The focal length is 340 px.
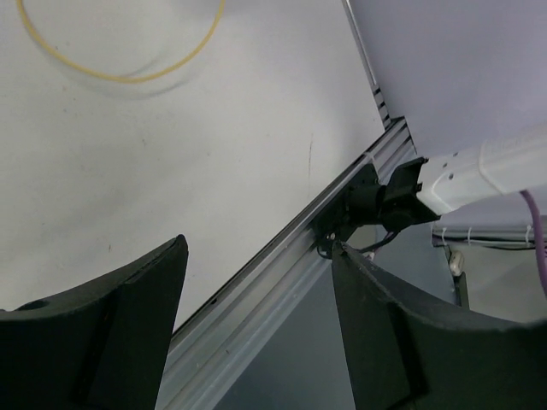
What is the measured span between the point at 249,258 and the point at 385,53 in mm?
523

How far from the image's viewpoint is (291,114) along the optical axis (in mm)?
483

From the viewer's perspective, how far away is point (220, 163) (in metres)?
0.396

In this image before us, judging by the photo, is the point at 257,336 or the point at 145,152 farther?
the point at 257,336

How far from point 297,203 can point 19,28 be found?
0.352 metres

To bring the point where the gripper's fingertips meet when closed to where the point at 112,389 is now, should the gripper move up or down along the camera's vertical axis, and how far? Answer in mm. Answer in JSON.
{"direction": "down", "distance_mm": 27}

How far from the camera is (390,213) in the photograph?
1.526 ft

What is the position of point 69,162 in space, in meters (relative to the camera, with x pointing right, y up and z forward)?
(-0.176, 0.039, 0.288)

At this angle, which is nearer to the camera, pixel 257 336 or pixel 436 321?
pixel 436 321

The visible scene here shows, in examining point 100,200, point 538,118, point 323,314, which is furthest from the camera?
point 538,118

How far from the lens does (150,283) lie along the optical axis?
0.345ft

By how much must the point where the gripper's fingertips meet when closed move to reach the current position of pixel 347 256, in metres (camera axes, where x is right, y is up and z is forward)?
(0.033, 0.000, -0.027)

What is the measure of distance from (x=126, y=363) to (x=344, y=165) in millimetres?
520

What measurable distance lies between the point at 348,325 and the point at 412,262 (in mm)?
661

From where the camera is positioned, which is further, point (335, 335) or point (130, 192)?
point (335, 335)

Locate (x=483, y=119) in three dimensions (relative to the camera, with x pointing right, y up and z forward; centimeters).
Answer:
(40.3, 16.8, 63.1)

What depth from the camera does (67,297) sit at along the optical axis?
81 mm

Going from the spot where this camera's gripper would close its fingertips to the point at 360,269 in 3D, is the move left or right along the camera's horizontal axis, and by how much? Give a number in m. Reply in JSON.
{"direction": "right", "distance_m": 0.034}

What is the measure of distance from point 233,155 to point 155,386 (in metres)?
0.323

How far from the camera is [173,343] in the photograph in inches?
13.53

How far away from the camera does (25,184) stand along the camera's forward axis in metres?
0.265

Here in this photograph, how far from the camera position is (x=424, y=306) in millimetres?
79

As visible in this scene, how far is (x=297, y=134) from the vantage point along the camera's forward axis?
1.605 ft

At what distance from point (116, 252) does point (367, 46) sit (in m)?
0.631

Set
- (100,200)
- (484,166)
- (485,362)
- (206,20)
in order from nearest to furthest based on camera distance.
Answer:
(485,362) < (100,200) < (484,166) < (206,20)

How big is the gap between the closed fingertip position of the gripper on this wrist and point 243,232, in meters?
0.266

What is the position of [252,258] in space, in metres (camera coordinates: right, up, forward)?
(-0.025, -0.064, 0.422)
